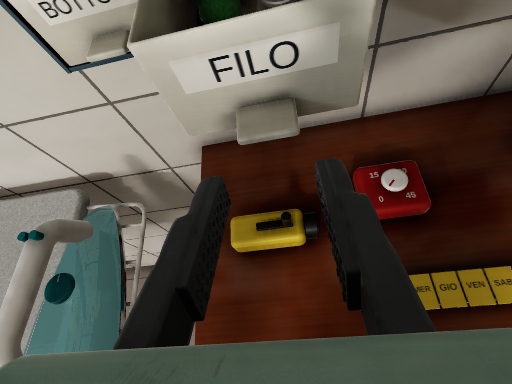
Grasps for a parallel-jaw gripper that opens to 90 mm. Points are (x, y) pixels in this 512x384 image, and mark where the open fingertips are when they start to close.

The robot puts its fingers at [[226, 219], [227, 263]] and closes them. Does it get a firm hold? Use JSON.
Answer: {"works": false, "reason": "slips"}

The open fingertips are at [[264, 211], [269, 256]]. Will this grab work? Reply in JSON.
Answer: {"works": true}

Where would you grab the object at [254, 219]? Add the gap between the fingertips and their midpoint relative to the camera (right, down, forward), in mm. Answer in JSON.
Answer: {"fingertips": [[265, 208], [273, 257]], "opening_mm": 79, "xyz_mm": [20, 60, 415]}

